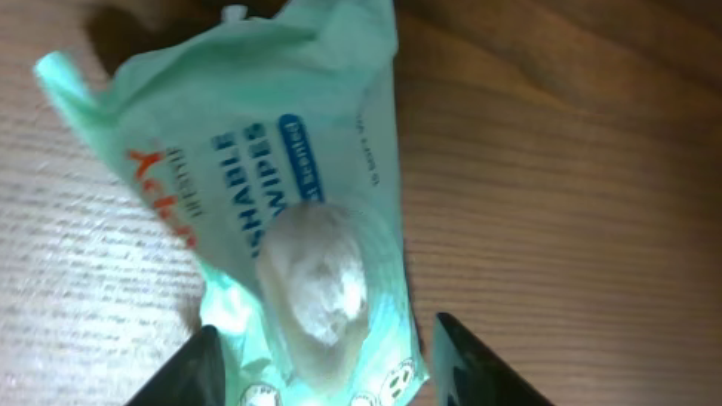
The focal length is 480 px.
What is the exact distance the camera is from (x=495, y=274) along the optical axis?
0.159 metres

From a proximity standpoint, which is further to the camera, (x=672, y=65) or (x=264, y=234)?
(x=672, y=65)

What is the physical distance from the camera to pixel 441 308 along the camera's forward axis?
0.156 meters

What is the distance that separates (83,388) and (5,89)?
0.084m

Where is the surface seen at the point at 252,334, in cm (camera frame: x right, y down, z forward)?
(-2.2, 2.6, 9.5)

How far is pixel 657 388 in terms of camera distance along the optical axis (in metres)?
0.199

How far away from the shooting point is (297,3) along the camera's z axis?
0.315 ft

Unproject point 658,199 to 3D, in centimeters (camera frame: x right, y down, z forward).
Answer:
(9.8, -0.1, 16.8)

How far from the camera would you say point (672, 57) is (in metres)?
0.152

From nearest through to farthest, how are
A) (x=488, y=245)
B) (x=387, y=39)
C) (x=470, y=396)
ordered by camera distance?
(x=470, y=396) < (x=387, y=39) < (x=488, y=245)

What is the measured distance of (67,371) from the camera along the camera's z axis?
12.7 centimetres

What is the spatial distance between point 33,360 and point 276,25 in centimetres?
11.0

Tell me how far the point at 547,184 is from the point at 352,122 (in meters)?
0.083

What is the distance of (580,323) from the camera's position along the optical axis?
0.176m

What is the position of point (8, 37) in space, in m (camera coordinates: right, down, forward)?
(-0.079, -0.037, 0.098)

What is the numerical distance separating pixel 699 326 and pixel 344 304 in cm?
16.7

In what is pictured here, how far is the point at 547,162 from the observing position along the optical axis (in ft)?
0.494

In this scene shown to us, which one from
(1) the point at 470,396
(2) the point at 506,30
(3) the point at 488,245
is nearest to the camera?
(1) the point at 470,396

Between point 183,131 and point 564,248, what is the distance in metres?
0.128

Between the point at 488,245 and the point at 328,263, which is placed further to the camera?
the point at 488,245

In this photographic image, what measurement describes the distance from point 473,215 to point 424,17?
60 mm

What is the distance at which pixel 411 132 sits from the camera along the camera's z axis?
0.441 ft

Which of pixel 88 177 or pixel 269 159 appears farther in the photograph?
pixel 88 177
